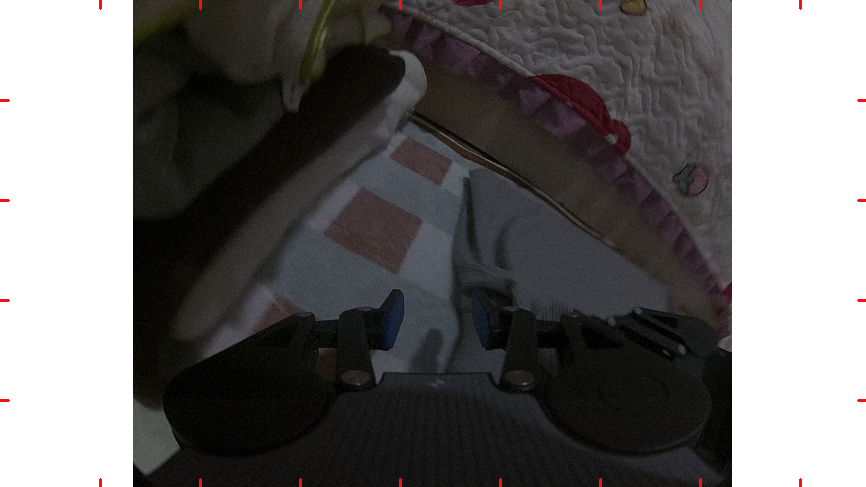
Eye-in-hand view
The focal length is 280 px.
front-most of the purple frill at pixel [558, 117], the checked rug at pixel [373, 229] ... checked rug
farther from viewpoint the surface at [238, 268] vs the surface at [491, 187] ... surface at [491, 187]
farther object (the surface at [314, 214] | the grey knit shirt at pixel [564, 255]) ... grey knit shirt at pixel [564, 255]
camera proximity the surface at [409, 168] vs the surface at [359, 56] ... surface at [359, 56]
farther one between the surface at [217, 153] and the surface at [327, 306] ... surface at [327, 306]
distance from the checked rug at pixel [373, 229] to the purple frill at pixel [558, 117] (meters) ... 0.274
